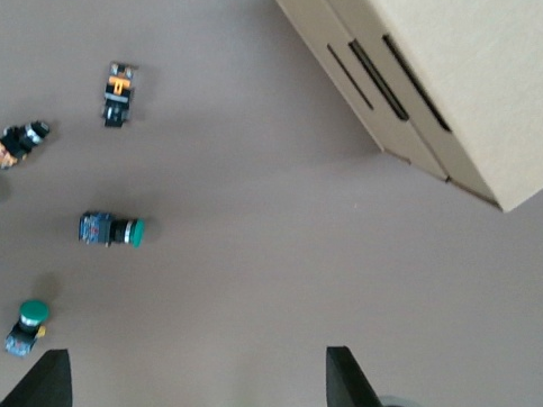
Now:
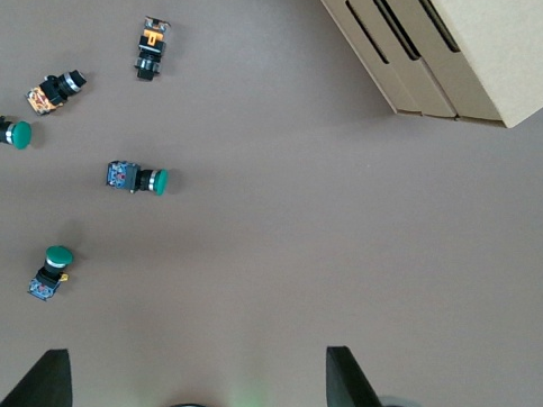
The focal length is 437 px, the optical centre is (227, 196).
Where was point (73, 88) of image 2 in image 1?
[35, 141]
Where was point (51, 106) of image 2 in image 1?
[13, 160]
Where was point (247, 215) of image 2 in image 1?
[230, 260]
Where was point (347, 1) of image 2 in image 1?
[329, 45]
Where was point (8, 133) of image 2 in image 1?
out of view
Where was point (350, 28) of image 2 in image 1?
[332, 68]
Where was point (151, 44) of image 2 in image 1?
[117, 92]
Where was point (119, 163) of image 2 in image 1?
[92, 216]
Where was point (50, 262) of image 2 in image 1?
[24, 319]
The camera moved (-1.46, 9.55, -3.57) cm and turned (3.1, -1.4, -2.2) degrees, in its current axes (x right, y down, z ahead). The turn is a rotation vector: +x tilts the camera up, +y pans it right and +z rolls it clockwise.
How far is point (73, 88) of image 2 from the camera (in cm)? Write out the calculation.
In image 1: (35, 141)
Lens distortion: small
Without the rotation = (35, 141) rotated by (-3.1, 1.4, 2.2) degrees = (50, 158)
Parallax in y = 158 − 88 = 70 px
Pixels from centre = 158 − 196 = -38 px
Depth = (focal length × move down − pixels from centre × move ahead) ÷ parallax = (437 × 9.55 − (-38) × (-3.57)) ÷ 70 = (4173.35 − 135.66) ÷ 70 = 4037.69 ÷ 70 = 57.7 cm
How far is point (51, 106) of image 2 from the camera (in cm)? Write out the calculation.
In image 1: (13, 160)
Lens distortion: small
Without the rotation = (13, 160) rotated by (-3.1, 1.4, 2.2) degrees = (28, 176)
Parallax in y = 176 − 106 = 70 px
Pixels from centre = 176 − 196 = -20 px
Depth = (focal length × move down − pixels from centre × move ahead) ÷ parallax = (437 × 9.55 − (-20) × (-3.57)) ÷ 70 = (4173.35 − 71.4) ÷ 70 = 4101.95 ÷ 70 = 58.6 cm
